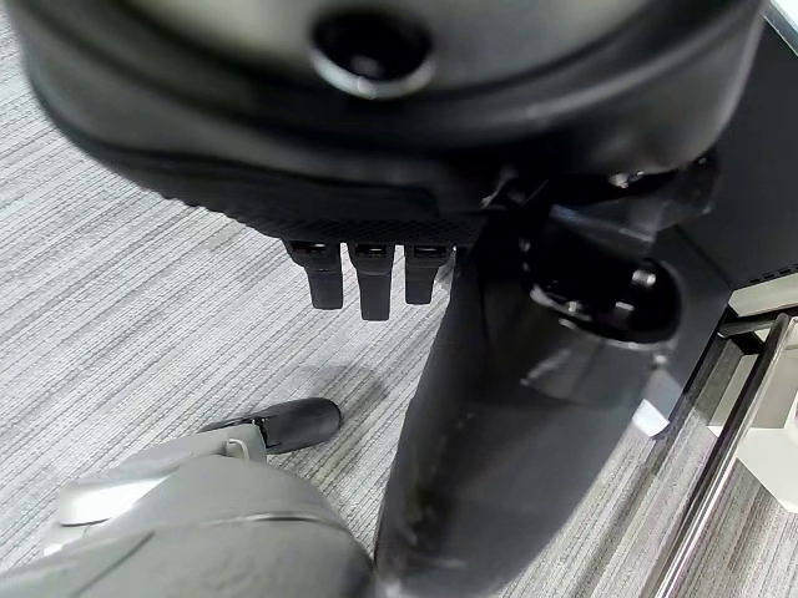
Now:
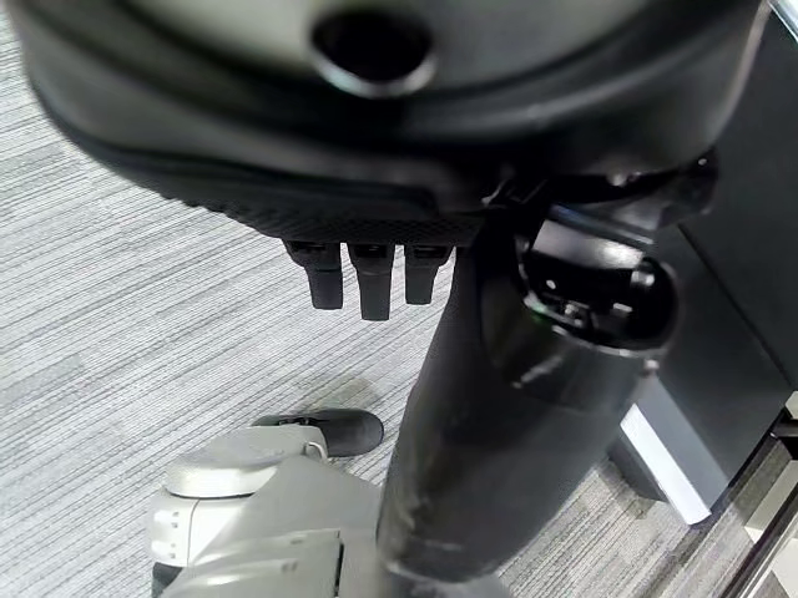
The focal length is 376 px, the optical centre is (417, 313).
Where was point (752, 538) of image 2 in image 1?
[715, 435]
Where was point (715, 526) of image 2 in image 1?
[680, 431]
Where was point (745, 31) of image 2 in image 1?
on the gripper
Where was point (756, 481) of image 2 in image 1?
[713, 382]
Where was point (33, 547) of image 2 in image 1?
out of view
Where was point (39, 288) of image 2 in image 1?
out of view
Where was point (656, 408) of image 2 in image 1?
hidden
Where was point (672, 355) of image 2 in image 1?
hidden
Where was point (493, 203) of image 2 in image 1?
on the gripper
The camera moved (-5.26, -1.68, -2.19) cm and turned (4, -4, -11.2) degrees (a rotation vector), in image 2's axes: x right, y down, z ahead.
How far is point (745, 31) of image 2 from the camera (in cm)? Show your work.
Same point in image 1: it moves with the camera, so can't triangulate
Depth ~ 4.2 cm
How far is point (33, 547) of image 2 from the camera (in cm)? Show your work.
Same point in image 1: out of view, so can't triangulate
Depth ~ 43.3 cm
